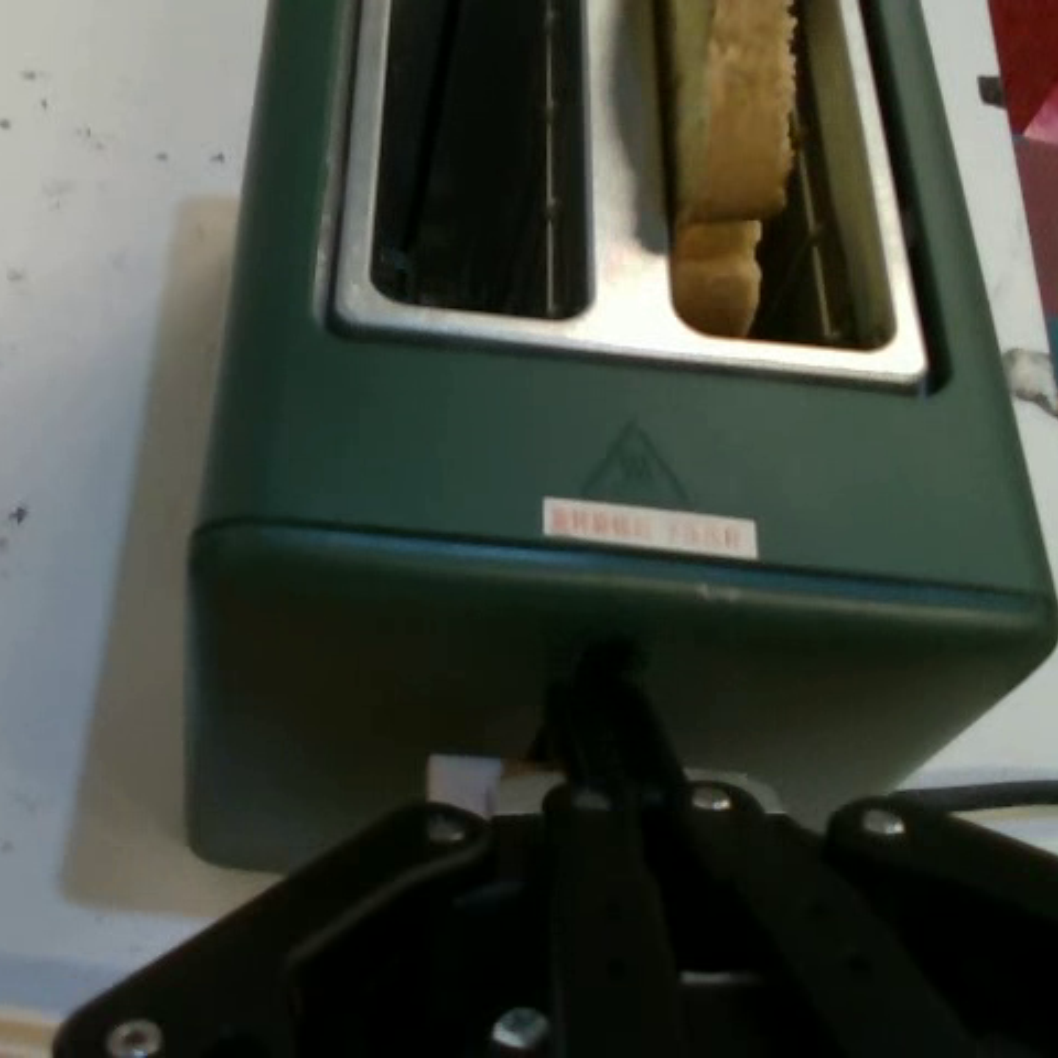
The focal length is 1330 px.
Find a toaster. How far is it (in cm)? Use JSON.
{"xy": [488, 468], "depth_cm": 18.8}
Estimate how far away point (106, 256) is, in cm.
40.6
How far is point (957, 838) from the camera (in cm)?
13.4
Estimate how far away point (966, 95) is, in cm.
47.9
